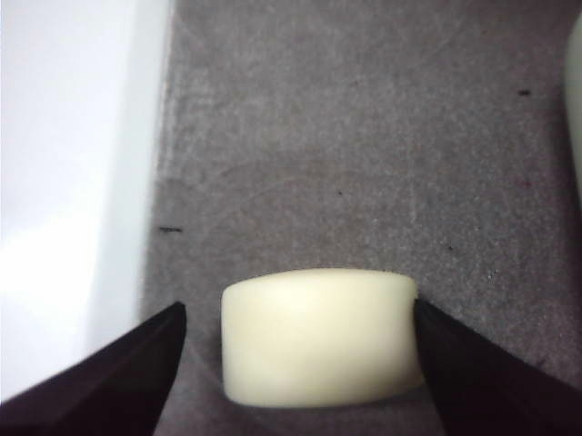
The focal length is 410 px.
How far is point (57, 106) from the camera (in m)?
0.156
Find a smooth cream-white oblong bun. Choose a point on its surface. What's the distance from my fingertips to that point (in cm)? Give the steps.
Where the fingertips would meet: at (301, 314), depth ≈ 12.3 cm
Smooth cream-white oblong bun: at (316, 338), depth ≈ 10.2 cm
Ahead = object depth - fingertip depth = 10.2 - 12.3 = -2.1 cm
Right of the fingertips ≈ 0.3 cm
Down from the fingertips ≈ 0.1 cm
Distance = √(ahead² + right² + down²) = √((-2.1)² + 0.3² + 0.1²) = 2.1 cm
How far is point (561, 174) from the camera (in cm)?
15.3
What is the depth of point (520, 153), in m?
0.154
